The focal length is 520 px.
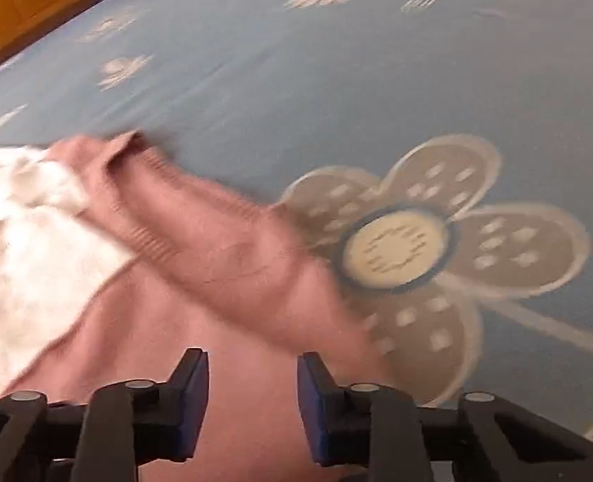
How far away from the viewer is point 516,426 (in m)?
0.082

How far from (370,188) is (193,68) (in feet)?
1.052

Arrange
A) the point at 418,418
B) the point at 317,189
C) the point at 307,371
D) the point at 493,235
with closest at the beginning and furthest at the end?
the point at 418,418 < the point at 307,371 < the point at 493,235 < the point at 317,189

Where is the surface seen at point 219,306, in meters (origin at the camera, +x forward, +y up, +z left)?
(0.249, -0.031, 0.037)

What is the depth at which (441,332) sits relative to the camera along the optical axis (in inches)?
8.22

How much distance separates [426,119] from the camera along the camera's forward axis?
1.065 ft

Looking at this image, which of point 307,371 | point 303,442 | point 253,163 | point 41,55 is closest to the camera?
point 307,371

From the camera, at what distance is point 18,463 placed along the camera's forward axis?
65 mm

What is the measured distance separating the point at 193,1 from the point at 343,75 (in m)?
0.503

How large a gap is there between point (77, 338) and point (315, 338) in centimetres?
13.2

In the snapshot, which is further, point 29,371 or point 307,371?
point 29,371

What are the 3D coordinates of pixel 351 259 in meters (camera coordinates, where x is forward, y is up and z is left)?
(0.256, -0.009, -0.027)

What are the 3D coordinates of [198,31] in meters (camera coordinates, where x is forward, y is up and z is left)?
(0.632, 0.270, 0.123)

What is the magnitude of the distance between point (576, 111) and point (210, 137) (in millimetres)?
265

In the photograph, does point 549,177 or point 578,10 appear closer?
point 549,177

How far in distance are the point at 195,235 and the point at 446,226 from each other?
0.451ft

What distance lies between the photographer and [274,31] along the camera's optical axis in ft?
1.755

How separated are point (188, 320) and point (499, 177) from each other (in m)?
0.176

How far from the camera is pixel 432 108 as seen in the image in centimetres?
33.1

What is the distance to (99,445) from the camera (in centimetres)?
7.2

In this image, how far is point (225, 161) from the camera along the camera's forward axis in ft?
1.193

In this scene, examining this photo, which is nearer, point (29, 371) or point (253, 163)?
point (29, 371)

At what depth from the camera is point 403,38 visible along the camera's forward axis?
16.55 inches
